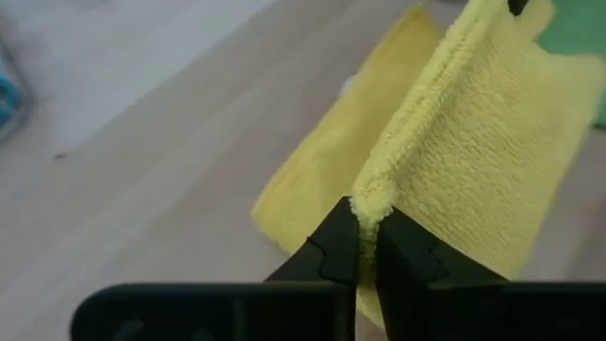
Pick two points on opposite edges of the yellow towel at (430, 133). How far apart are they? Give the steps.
Actual span ~ 11.2 cm
Edges: (357, 75), (540, 222)
Span in the image = sqrt((540 - 357)**2 + (222 - 75)**2) = 235 px
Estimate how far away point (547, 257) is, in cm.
14.1
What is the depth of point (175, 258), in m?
0.158
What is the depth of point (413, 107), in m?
0.103
